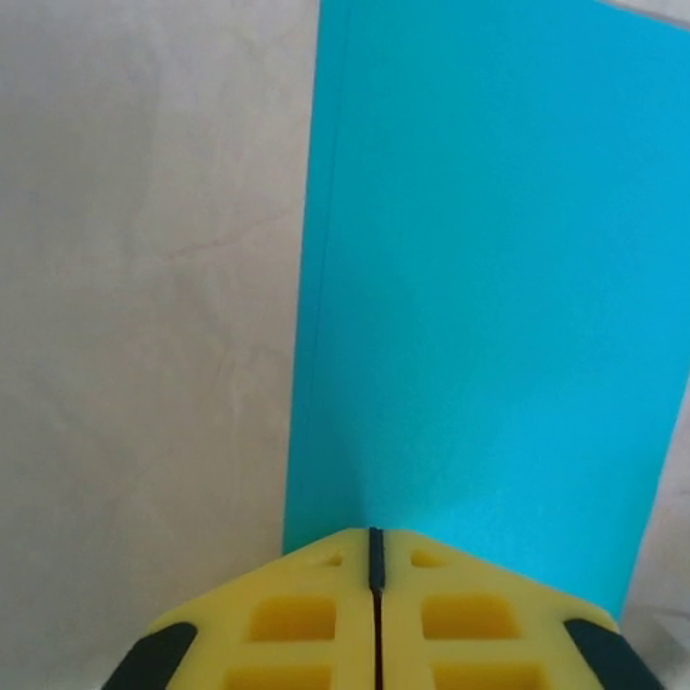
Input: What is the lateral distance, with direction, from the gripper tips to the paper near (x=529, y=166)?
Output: 1.0 inches right
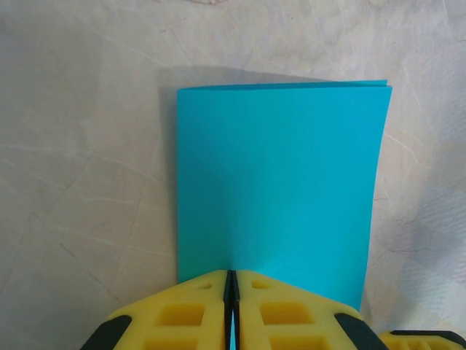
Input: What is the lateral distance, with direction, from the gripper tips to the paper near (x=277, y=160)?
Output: 0.6 inches right
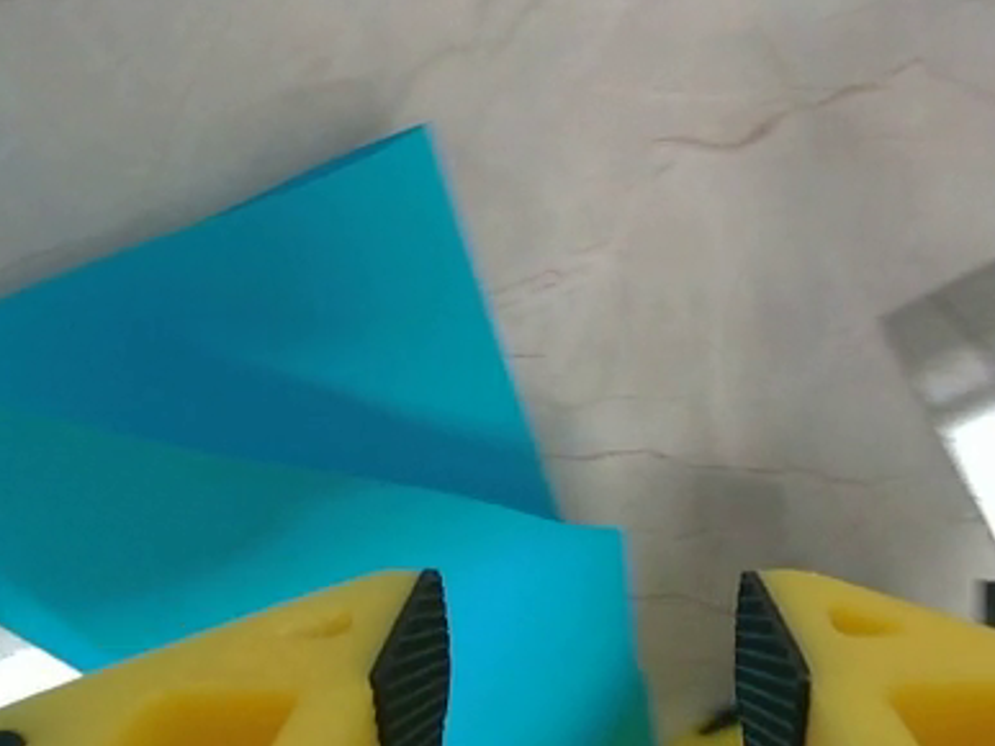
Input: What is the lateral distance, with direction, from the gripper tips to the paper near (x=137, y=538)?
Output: 2.1 inches left
